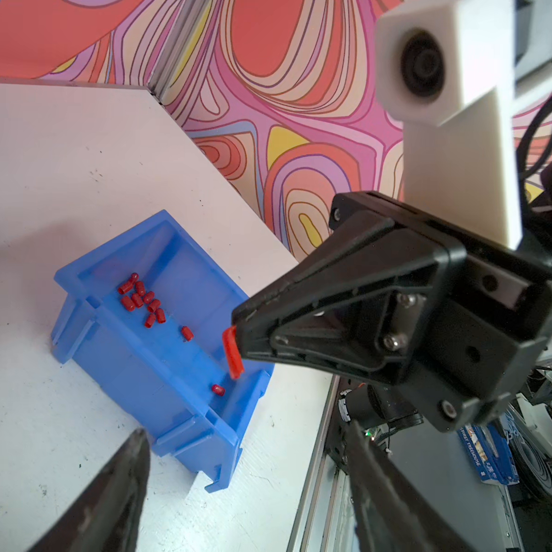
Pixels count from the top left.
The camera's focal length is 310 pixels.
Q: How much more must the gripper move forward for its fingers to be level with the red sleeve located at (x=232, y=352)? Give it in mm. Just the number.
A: 35
